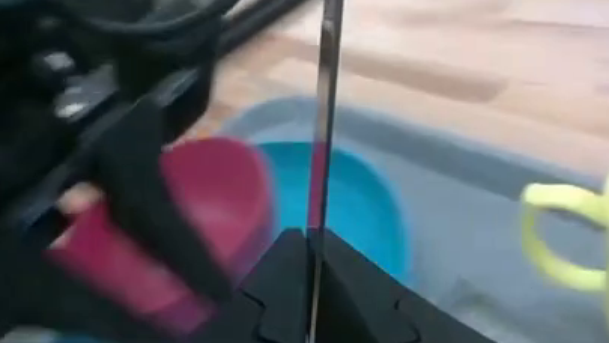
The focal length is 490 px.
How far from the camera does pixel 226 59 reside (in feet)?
2.166

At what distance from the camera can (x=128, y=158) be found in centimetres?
16.2

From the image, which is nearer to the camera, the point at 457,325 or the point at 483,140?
the point at 457,325

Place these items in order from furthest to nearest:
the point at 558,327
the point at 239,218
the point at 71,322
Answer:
the point at 239,218 → the point at 558,327 → the point at 71,322

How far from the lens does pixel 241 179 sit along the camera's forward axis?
0.314 metres

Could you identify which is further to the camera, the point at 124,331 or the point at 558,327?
the point at 558,327

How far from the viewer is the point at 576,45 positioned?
435 mm

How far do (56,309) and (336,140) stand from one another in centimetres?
31.5

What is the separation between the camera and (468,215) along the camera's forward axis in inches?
12.90

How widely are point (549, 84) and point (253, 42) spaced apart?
0.392 metres

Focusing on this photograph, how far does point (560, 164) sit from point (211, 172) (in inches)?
9.24

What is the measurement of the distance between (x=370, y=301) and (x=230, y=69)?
23.08 inches

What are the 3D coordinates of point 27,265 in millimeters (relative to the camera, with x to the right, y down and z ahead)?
(-83, 28, 139)

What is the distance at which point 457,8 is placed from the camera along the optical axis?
551 mm

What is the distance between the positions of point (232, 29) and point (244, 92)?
182 millimetres

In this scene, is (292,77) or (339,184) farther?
(292,77)

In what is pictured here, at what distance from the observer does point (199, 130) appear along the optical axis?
53.8 centimetres

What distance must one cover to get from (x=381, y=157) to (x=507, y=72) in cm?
14.2

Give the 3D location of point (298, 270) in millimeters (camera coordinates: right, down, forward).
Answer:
(-1, 17, 84)

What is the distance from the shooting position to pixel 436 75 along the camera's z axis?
0.467 meters

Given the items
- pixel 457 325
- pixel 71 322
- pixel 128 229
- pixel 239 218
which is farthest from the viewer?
pixel 239 218

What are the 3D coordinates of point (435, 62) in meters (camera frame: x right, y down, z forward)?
(0.125, -0.106, 0.486)

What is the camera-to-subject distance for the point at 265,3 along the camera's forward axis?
0.745m
